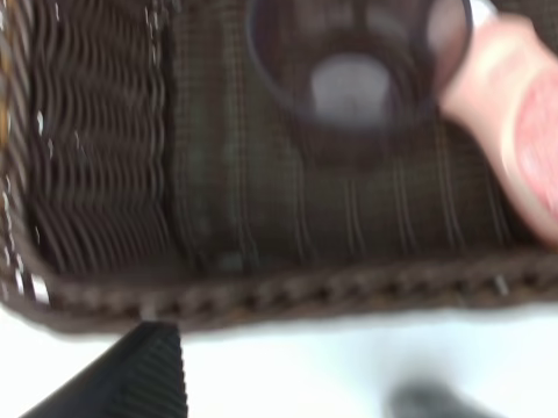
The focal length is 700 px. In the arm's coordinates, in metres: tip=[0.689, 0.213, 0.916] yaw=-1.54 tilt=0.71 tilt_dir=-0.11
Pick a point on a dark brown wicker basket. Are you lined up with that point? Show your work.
Dark brown wicker basket: pixel (106, 105)
Where the gripper would land, going straight down: (339, 363)
Error right in the image ≈ -0.090 m
Error up in the image ≈ 0.094 m
Image right, in the arm's axes = (cos(yaw), sin(yaw)) = (cos(-1.54), sin(-1.54)) = (0.031, -1.000)
Image up, in the arm's axes = (-sin(yaw), cos(yaw)) = (1.000, 0.031)
Move = error right * image right + error up * image up = -0.090 * (0.031, -1.000) + 0.094 * (1.000, 0.031) = (0.091, 0.093) m
Target = tip + move = (0.689, 0.213) + (0.091, 0.093) = (0.780, 0.306) m
Length of the move = sqrt(0.091^2 + 0.093^2) = 0.130 m
Lined up (within 0.02 m)? 0.130 >= 0.02, so no
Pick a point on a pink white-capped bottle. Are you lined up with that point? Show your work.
Pink white-capped bottle: pixel (546, 131)
Where the gripper would land, going straight down: (339, 363)
Error right in the image ≈ 0.069 m
Error up in the image ≈ 0.077 m
Image right, in the arm's axes = (cos(yaw), sin(yaw)) = (cos(-1.54), sin(-1.54)) = (0.031, -1.000)
Image up, in the arm's axes = (-sin(yaw), cos(yaw)) = (1.000, 0.031)
Move = error right * image right + error up * image up = 0.069 * (0.031, -1.000) + 0.077 * (1.000, 0.031) = (0.079, -0.067) m
Target = tip + move = (0.689, 0.213) + (0.079, -0.067) = (0.768, 0.146) m
Length of the move = sqrt(0.079^2 + (-0.067)^2) = 0.104 m
Lined up (within 0.02 m)? 0.104 >= 0.02, so no
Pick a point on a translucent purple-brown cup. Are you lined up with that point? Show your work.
Translucent purple-brown cup: pixel (355, 35)
Where the gripper would land, going straight down: (339, 363)
Error right in the image ≈ 0.006 m
Error up in the image ≈ 0.142 m
Image right, in the arm's axes = (cos(yaw), sin(yaw)) = (cos(-1.54), sin(-1.54)) = (0.031, -1.000)
Image up, in the arm's axes = (-sin(yaw), cos(yaw)) = (1.000, 0.031)
Move = error right * image right + error up * image up = 0.006 * (0.031, -1.000) + 0.142 * (1.000, 0.031) = (0.142, -0.002) m
Target = tip + move = (0.689, 0.213) + (0.142, -0.002) = (0.831, 0.211) m
Length of the move = sqrt(0.142^2 + (-0.002)^2) = 0.142 m
Lined up (within 0.02 m)? 0.142 >= 0.02, so no
